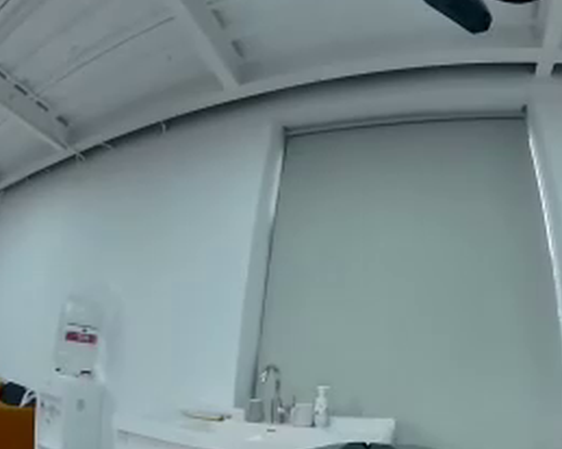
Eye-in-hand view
**From the camera's point of view, is the spot at x=426, y=367 or the spot at x=415, y=222 farther away?
A: the spot at x=415, y=222
B: the spot at x=426, y=367**
A: the spot at x=415, y=222

**From the camera's point of view, is the spot at x=450, y=365 or the spot at x=144, y=40 farther away?
A: the spot at x=144, y=40
B: the spot at x=450, y=365**
A: the spot at x=144, y=40

**From the camera's point of view, is the spot at x=456, y=419 or the spot at x=333, y=109 farther away?
A: the spot at x=456, y=419
B: the spot at x=333, y=109**
B: the spot at x=333, y=109

**Give the 3D distance separating the spot at x=144, y=40 and the spot at x=415, y=222.
A: 3 feet
B: 7 feet**
B: 7 feet

**Estimate the distance between the camera and the spot at x=469, y=304. Give it in feet. Roughly is fine.**
4 feet.

**Give me the direct distance from the spot at x=333, y=109 to the spot at x=450, y=365.
A: 4 feet
B: 2 feet
C: 6 feet**
C: 6 feet

